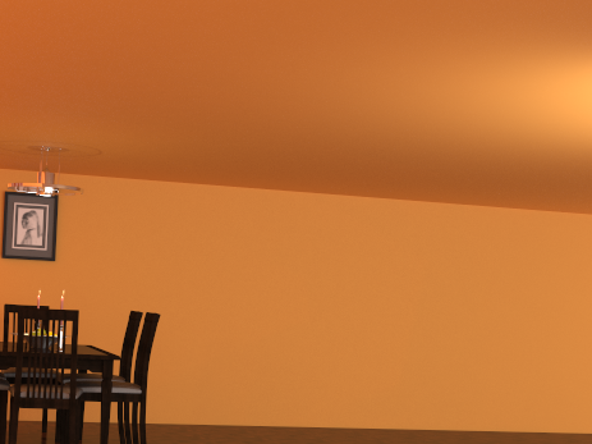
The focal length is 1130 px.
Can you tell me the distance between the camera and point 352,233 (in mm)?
8419

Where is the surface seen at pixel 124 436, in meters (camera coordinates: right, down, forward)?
(-1.03, 1.28, 6.68)

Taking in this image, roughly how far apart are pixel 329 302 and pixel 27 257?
2.20 m

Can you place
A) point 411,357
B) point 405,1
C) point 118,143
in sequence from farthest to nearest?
point 411,357 > point 118,143 > point 405,1

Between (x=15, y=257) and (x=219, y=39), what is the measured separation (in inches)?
172

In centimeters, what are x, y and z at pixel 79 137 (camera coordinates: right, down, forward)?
(-115, -45, 607)

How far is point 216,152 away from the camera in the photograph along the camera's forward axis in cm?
643

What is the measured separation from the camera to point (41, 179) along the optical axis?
647cm

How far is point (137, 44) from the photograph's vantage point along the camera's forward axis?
3.85 meters

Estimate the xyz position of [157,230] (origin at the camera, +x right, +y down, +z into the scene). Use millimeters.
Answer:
(-976, 65, 8002)

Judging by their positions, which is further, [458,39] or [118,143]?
[118,143]

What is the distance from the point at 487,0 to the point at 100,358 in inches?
124

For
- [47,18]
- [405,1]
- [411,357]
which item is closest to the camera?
[405,1]

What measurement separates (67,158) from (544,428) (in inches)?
169

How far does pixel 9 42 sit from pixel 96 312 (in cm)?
414

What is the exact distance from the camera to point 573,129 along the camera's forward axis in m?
5.16

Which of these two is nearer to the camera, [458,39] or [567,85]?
[458,39]

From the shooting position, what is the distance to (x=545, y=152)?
5882mm

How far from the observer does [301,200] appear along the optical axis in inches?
328

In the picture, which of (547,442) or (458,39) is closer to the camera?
(458,39)

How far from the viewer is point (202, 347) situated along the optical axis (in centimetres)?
804

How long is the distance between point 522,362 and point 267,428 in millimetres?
2117

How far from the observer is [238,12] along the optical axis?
3.38m
